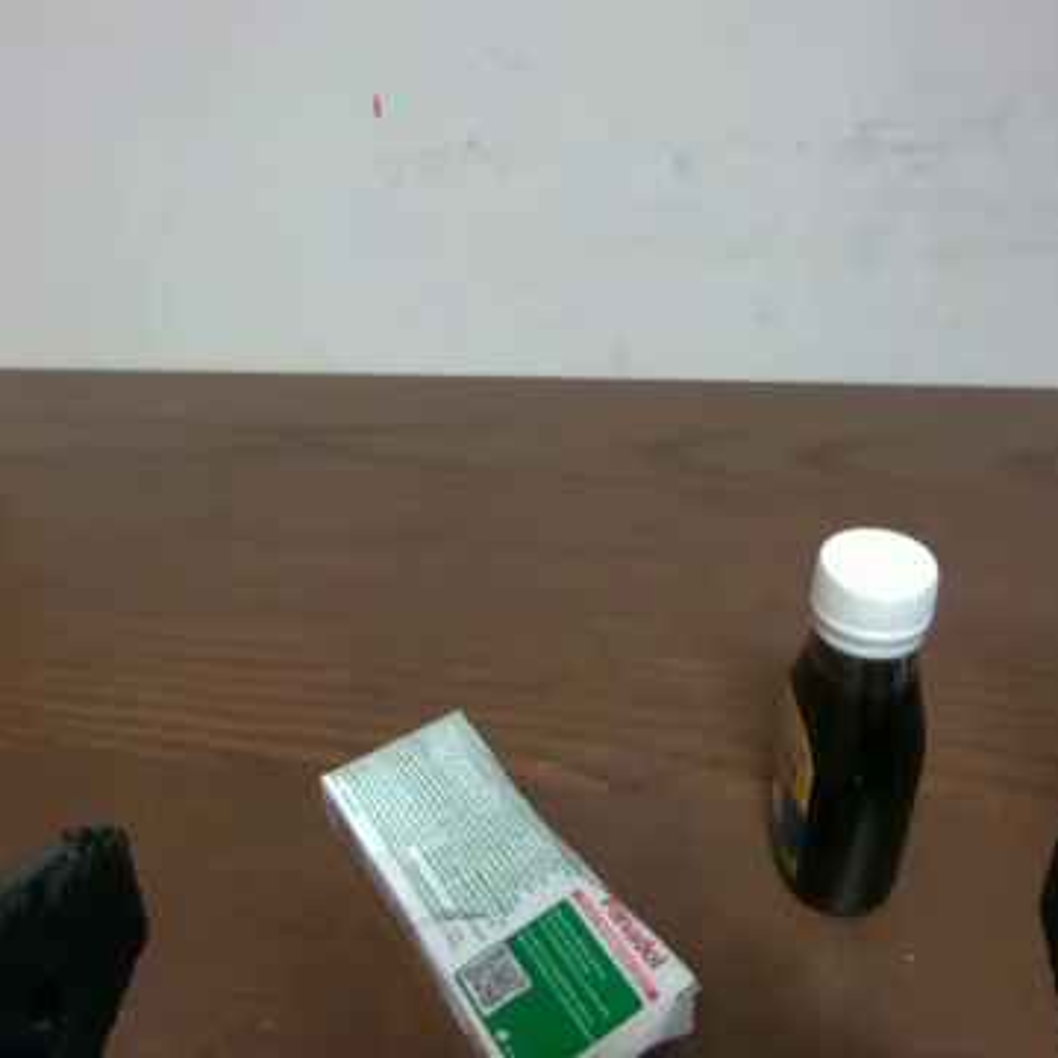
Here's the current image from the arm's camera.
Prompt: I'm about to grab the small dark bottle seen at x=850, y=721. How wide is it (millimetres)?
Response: ~37 millimetres

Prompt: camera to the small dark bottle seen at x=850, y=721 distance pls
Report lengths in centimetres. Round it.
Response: ~24 centimetres

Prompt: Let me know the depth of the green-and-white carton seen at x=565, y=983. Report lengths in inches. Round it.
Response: ~9 inches

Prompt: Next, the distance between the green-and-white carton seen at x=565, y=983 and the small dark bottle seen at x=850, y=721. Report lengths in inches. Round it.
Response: ~4 inches

